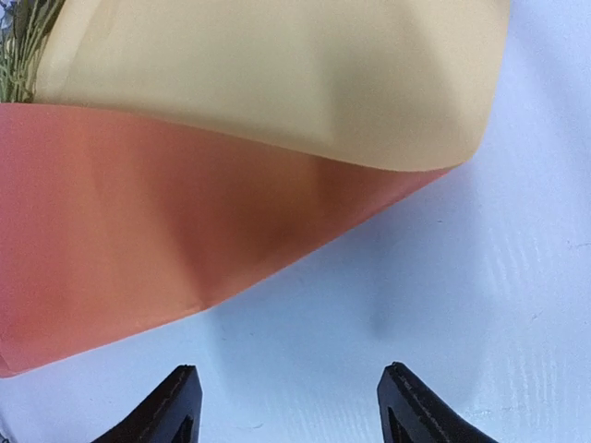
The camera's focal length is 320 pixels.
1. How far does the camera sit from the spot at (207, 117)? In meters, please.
About 0.128 metres.
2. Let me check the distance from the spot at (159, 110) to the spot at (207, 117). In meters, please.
About 0.031 metres.
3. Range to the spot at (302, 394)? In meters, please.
About 0.117 metres.
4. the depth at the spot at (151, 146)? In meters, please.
About 0.140 metres.
